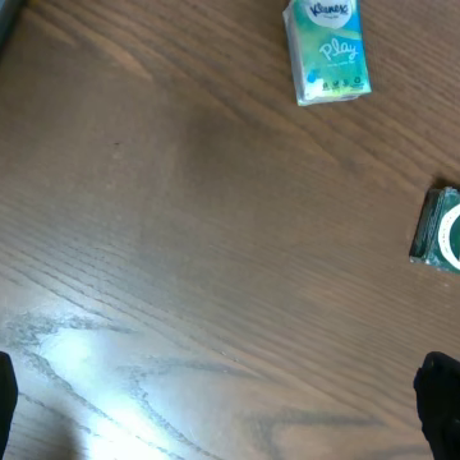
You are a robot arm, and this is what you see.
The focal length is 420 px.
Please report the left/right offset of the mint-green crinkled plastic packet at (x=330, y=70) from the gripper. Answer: Right by 8.5 cm
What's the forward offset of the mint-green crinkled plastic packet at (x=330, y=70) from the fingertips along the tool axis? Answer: About 25.0 cm
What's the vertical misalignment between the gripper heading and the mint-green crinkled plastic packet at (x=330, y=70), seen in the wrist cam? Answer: Up by 4.4 cm
